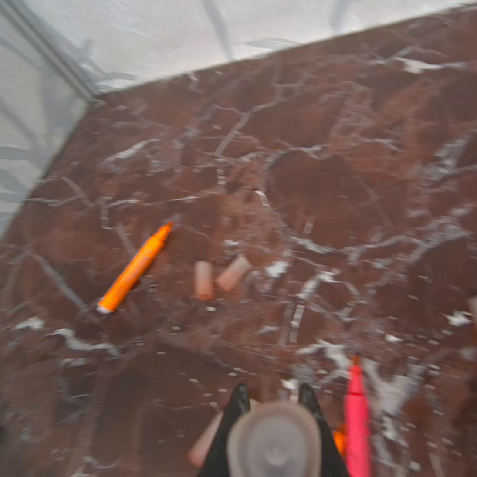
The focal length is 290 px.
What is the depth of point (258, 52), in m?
0.550
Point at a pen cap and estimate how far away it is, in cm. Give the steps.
Position in the image: (275, 437)
Edge pixels: (227, 444), (320, 444)
Apparent span = 320 - 227 = 93 px
True span ≈ 2.1 cm
Depth = focal length × true span / apparent span = 290 × 2.1 / 93 = 6.5 cm
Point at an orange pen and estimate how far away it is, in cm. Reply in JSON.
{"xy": [130, 275], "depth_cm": 35.0}
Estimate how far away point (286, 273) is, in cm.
29.2
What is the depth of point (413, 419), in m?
0.204
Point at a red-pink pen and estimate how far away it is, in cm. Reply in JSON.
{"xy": [356, 411], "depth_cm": 20.6}
